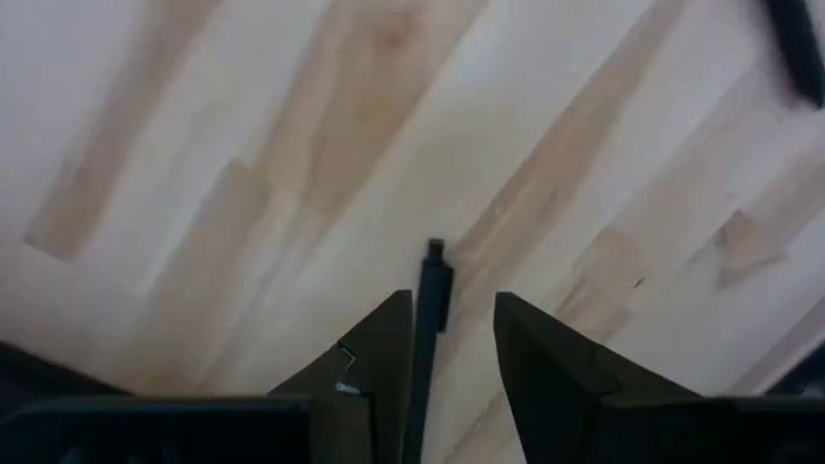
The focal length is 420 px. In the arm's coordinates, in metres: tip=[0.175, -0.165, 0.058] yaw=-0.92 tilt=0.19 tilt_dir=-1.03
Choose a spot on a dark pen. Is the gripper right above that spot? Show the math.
Dark pen: pixel (428, 321)
Where the gripper would land: (433, 269)
Offset right in the picture: about -0.002 m
Offset up in the picture: about -0.020 m
Picture right, in the arm's axes = (cos(yaw), sin(yaw)) = (cos(-0.92), sin(-0.92)) = (0.606, -0.796)
Picture up, in the arm's axes = (-sin(yaw), cos(yaw)) = (0.796, 0.606)
Move = offset right * picture right + offset up * picture up = -0.002 * (0.606, -0.796) + (-0.020) * (0.796, 0.606) = (-0.017, -0.011) m
New position = tip + move = (0.175, -0.165) + (-0.017, -0.011) = (0.158, -0.176) m
Distance to move = sqrt((-0.017)^2 + (-0.011)^2) = 0.02025 m
Lined up (within 0.02 m)? 0.02025 >= 0.02, so no
